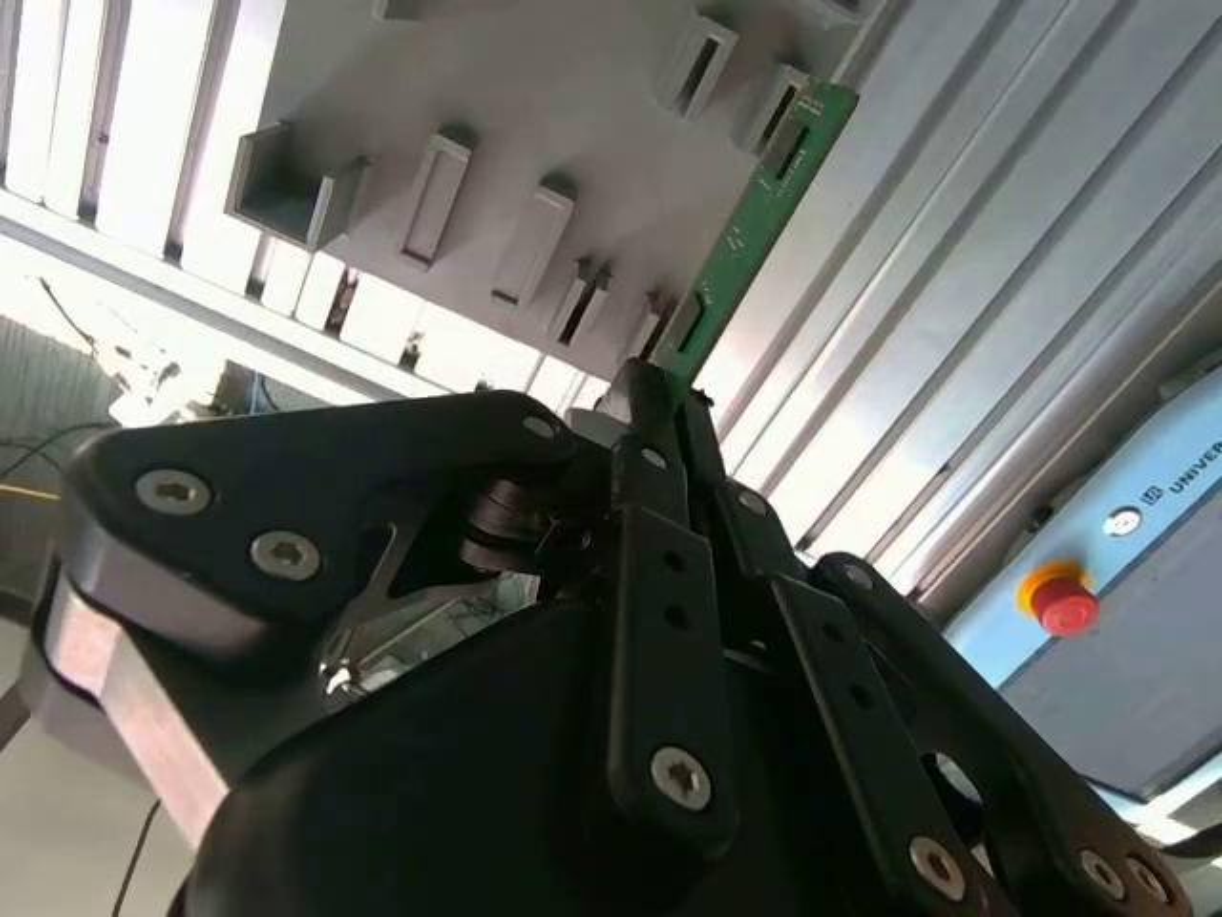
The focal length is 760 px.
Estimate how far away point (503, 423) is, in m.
0.11
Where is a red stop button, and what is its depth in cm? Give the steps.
Position in the image: (1058, 604)
Endpoints: (1040, 565), (1071, 635)
Span in pixels = sqrt((1071 - 1040)**2 + (635 - 565)**2) = 77 px
Actual span ~ 3.7 cm
Distance from the camera = focal length * actual span / span in pixels = 760 * 3.7 / 77 = 36.5 cm
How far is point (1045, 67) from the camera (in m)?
0.31
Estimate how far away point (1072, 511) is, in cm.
37.3
